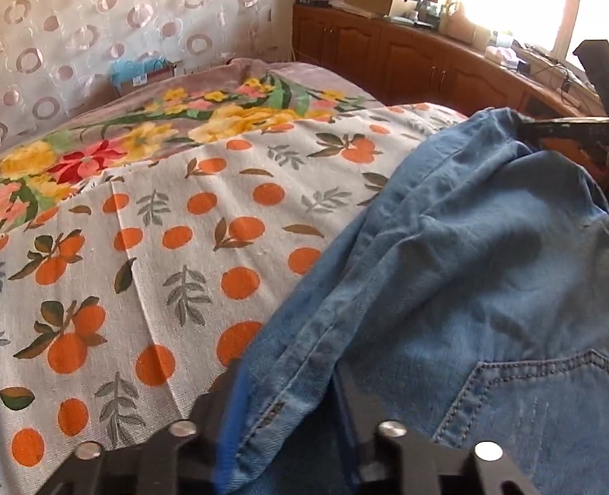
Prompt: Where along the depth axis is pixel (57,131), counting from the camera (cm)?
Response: roughly 81.0 cm

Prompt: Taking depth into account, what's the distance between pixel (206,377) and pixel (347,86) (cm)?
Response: roughly 124.5 cm

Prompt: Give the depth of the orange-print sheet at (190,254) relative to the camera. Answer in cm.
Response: roughly 18.0 cm

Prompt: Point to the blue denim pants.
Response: (494,276)

